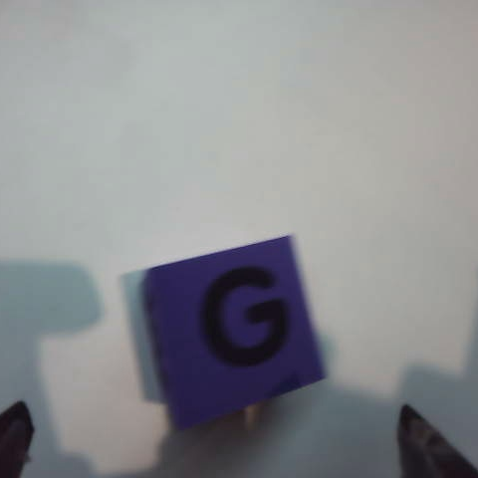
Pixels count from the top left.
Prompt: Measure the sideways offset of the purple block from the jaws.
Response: Something like 0.002m to the right.

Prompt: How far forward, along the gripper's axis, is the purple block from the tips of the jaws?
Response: 0.045m ahead.

